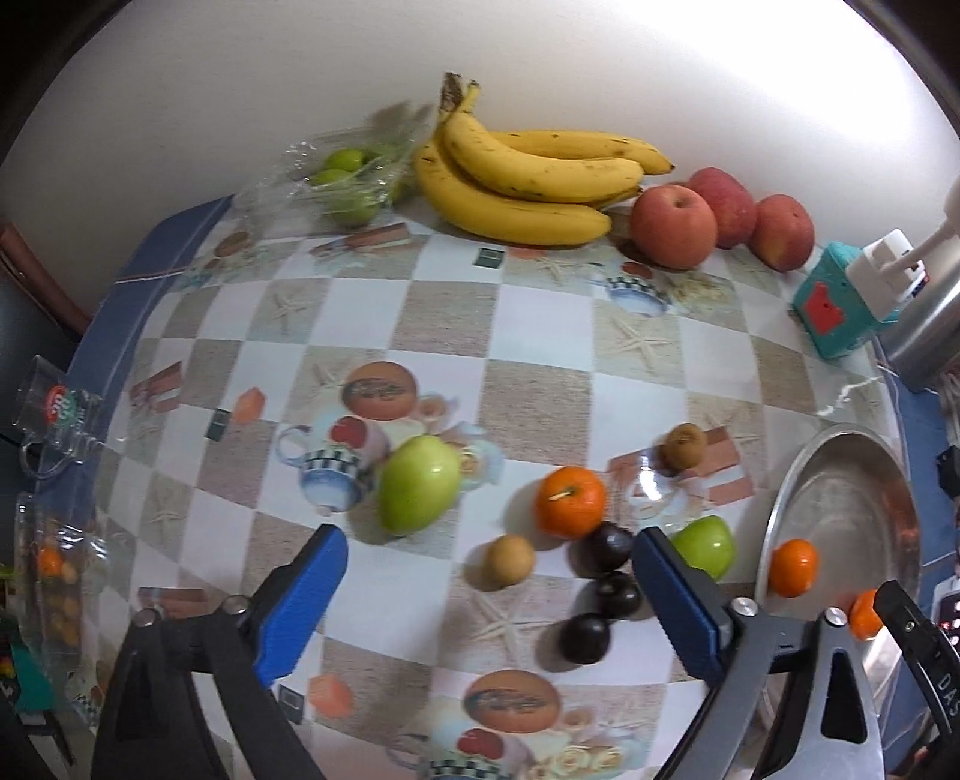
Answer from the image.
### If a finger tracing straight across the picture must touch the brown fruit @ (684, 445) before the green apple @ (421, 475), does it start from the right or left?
right

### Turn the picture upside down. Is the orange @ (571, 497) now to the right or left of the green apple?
left

